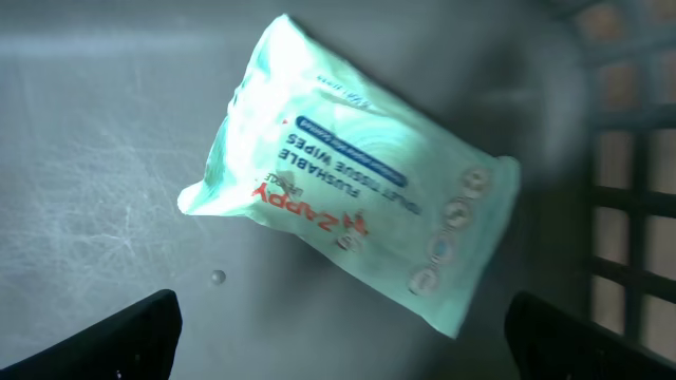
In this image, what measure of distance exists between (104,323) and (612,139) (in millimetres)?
204

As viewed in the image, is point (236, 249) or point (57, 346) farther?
point (236, 249)

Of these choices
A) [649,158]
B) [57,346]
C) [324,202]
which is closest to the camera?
[57,346]

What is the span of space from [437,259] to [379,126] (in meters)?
0.063

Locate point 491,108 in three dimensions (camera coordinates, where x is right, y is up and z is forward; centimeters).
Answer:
(7.2, 3.9, 16.2)

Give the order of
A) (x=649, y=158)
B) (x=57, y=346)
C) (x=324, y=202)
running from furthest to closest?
(x=649, y=158) → (x=324, y=202) → (x=57, y=346)

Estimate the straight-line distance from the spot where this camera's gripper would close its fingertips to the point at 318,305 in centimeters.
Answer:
6.6

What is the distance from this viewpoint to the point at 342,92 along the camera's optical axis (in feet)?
0.415

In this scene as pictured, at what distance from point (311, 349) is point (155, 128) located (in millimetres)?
119

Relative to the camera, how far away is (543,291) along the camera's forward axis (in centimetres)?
17.9

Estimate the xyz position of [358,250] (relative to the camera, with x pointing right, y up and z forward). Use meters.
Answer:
(0.007, -0.024, 0.135)

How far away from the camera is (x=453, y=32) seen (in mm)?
153

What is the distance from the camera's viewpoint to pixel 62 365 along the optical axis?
0.061 meters

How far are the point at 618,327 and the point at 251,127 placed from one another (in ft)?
0.634

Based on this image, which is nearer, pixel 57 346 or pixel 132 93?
pixel 57 346

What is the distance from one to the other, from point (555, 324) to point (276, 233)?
106mm

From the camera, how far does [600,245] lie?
169 mm

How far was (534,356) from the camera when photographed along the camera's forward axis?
0.270 ft

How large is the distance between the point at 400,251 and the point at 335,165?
0.046m

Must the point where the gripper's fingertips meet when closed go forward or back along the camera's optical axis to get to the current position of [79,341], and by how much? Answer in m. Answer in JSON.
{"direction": "back", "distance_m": 0.028}

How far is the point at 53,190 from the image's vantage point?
134 millimetres

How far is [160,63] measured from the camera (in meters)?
0.134

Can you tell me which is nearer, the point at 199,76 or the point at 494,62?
the point at 199,76

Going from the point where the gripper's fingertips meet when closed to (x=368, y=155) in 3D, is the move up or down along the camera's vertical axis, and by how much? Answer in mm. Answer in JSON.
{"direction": "up", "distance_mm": 47}

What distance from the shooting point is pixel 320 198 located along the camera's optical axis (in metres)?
0.125

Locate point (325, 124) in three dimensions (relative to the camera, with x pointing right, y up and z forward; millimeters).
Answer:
(-5, 24, 123)

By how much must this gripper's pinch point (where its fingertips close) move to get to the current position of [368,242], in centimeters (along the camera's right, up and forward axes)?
(1.2, 1.3, 3.9)
